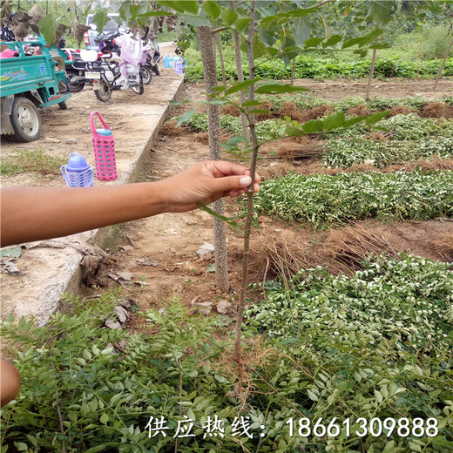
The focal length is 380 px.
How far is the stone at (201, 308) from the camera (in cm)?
262.9
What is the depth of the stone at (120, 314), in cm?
243.9
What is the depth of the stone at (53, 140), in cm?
561.3
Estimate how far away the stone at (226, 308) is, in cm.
266.4
